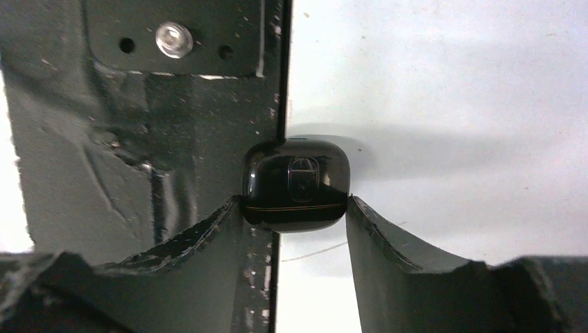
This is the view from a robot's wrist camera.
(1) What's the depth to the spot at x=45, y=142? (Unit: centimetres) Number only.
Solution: 13.2
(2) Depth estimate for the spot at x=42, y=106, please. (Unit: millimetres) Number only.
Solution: 128
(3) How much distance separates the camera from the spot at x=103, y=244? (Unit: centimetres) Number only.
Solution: 14.8
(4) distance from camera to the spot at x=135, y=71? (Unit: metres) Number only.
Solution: 0.129
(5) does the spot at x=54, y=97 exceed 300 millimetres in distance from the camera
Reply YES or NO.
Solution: NO.
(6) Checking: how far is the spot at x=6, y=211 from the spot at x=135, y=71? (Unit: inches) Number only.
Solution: 3.6
